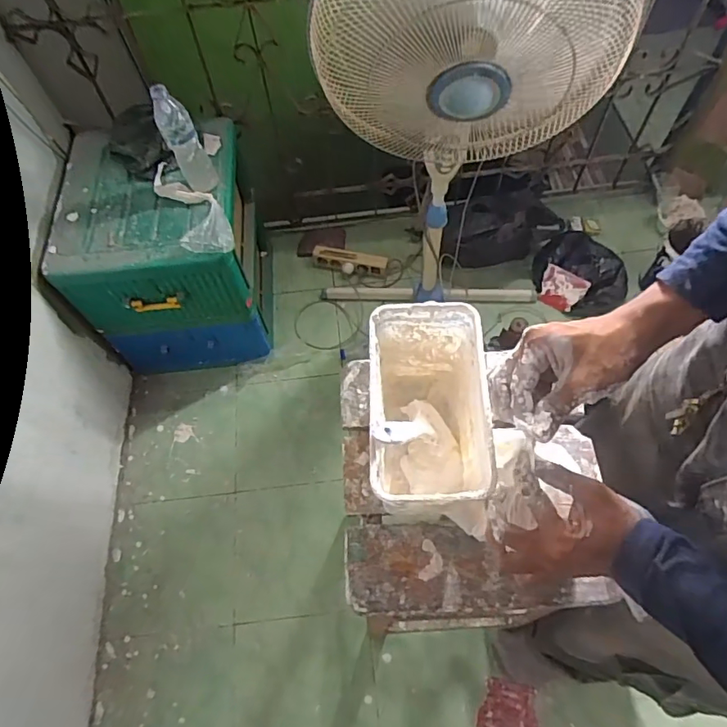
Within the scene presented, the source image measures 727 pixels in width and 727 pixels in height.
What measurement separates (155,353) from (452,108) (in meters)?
0.96

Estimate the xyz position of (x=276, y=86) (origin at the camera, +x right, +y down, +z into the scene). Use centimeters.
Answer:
(-20.7, -65.7, 121.4)

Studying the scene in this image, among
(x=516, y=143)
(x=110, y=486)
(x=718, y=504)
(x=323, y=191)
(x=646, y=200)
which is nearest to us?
(x=718, y=504)

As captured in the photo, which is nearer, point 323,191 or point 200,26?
point 200,26

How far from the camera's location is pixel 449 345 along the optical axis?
583 mm

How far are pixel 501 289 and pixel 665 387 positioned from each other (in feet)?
3.38

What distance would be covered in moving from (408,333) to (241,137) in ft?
3.24

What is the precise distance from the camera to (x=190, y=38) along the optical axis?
109.3cm

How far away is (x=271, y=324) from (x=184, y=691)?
0.94m

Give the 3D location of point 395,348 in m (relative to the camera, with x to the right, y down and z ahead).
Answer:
(0.037, -0.017, 0.587)

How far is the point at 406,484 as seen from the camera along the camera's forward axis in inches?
22.79

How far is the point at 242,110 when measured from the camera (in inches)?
49.12

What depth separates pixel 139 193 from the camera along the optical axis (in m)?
1.12

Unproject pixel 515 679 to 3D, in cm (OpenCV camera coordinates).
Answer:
(32.2, 66.9, 108.6)

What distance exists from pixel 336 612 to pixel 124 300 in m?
0.84

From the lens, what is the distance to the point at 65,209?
1112 mm

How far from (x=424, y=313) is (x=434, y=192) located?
71.3 centimetres

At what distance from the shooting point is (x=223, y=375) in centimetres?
140.9

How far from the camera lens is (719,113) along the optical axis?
145.6 cm

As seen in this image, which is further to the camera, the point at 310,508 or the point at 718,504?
the point at 310,508

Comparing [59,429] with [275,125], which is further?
[275,125]

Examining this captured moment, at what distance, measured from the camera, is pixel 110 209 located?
43.97 inches

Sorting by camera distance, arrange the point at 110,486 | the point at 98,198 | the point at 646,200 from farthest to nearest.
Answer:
the point at 646,200, the point at 110,486, the point at 98,198
